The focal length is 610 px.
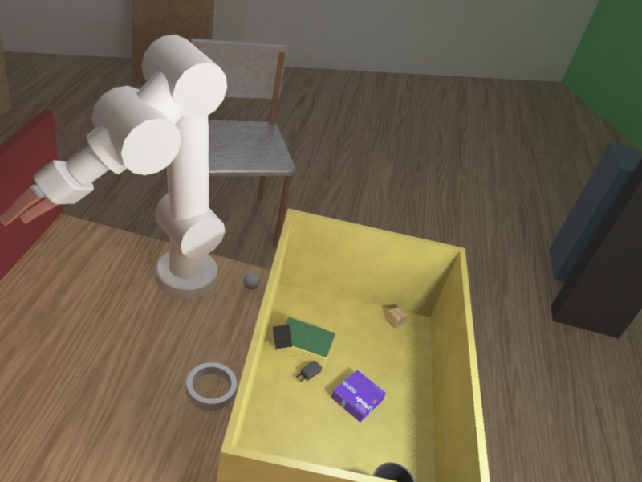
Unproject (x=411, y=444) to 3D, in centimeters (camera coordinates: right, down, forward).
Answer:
(17.7, 39.8, 118.5)

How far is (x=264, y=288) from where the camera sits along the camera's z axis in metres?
1.44

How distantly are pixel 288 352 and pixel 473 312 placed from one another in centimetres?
175.9

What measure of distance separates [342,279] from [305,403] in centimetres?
32.7

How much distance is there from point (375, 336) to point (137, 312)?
0.53 metres

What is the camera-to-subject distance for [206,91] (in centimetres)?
105.6

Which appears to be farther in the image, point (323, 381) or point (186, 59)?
point (323, 381)

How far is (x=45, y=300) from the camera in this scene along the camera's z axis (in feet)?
4.23

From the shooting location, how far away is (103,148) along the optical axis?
0.99 m

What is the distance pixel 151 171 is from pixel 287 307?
50.8cm

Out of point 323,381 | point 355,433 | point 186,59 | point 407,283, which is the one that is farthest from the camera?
point 407,283

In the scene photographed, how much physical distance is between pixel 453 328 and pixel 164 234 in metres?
1.92

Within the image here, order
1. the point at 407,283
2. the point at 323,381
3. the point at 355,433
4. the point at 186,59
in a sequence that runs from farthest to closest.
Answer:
1. the point at 407,283
2. the point at 323,381
3. the point at 355,433
4. the point at 186,59

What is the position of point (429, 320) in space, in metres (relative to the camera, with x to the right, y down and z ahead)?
(0.261, 0.192, 1.457)

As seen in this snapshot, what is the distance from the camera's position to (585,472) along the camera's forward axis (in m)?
2.29

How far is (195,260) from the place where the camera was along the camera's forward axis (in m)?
1.34

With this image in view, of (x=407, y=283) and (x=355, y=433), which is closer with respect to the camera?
(x=355, y=433)

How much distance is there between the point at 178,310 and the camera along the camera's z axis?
133.8 centimetres

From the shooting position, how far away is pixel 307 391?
1.24 meters

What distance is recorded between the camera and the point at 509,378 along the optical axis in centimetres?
258.0

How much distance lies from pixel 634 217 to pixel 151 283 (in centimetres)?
202.0

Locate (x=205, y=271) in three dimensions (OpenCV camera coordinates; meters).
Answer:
(-0.265, 0.071, 1.395)
